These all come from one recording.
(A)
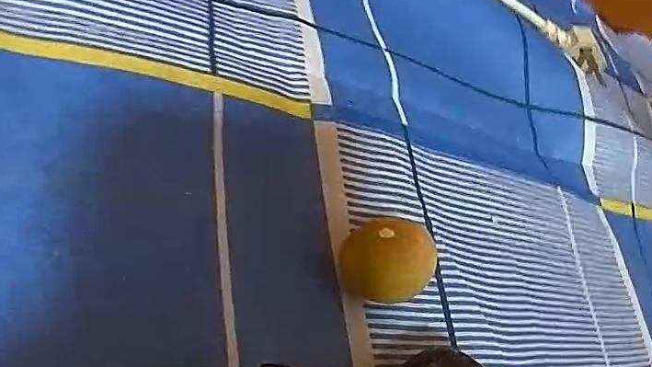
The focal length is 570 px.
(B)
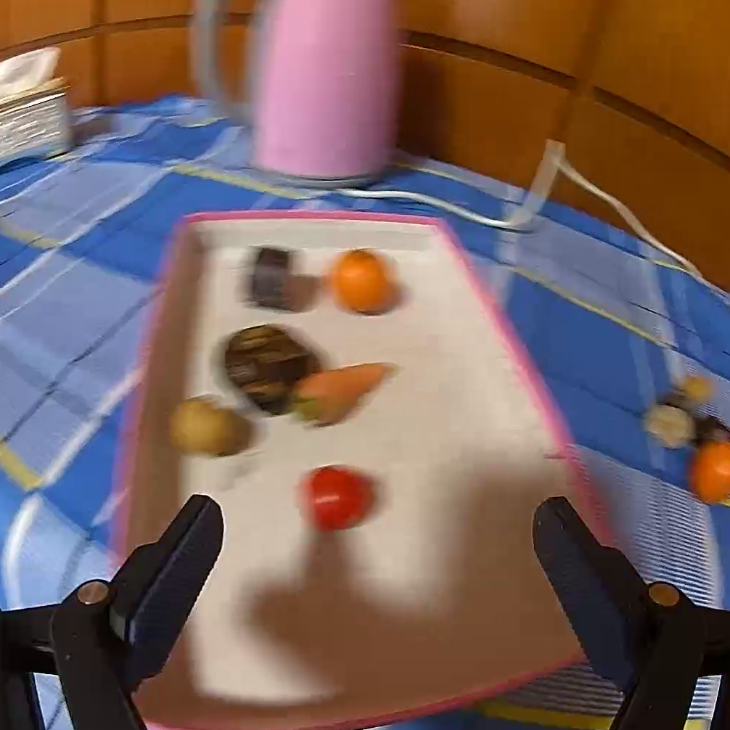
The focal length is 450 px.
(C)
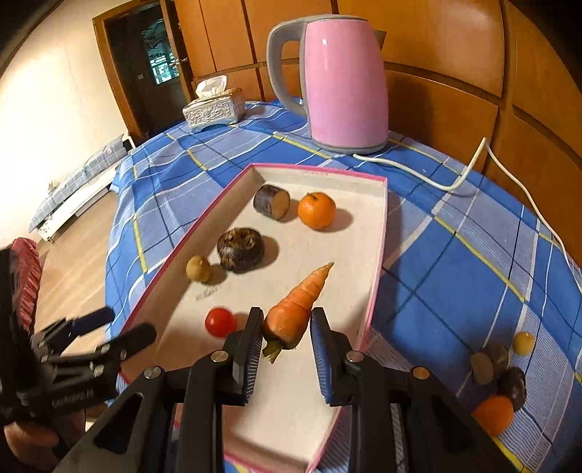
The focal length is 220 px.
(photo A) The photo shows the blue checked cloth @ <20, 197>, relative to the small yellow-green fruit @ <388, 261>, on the left.
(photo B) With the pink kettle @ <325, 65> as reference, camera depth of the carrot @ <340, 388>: closer.
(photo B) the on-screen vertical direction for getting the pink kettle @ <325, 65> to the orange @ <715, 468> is down
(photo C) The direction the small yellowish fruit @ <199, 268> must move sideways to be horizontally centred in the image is right.
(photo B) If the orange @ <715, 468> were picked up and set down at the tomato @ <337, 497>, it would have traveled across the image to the left.
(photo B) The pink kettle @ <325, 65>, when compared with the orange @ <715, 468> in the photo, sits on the left.
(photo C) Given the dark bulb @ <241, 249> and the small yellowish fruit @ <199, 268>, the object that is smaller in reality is the small yellowish fruit.
